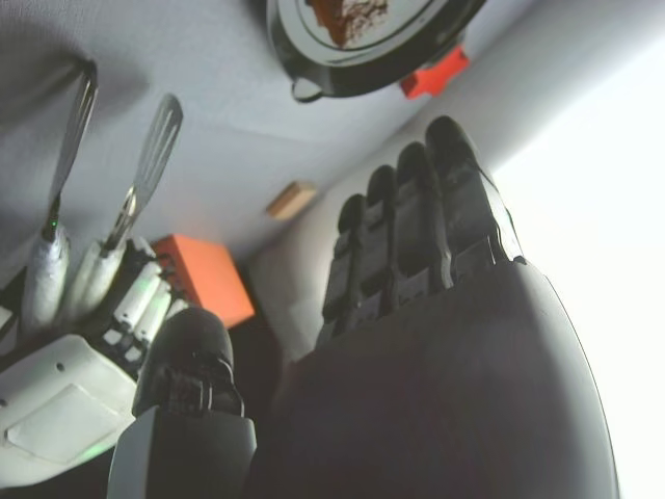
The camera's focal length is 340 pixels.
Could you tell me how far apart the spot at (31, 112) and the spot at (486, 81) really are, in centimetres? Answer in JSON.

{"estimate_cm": 32.5}

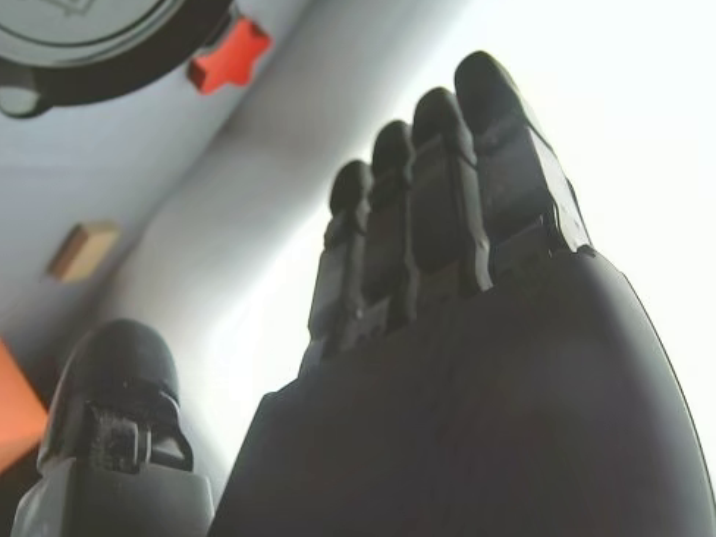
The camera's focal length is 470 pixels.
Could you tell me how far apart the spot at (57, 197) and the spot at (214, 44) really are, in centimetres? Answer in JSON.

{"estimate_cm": 14.6}

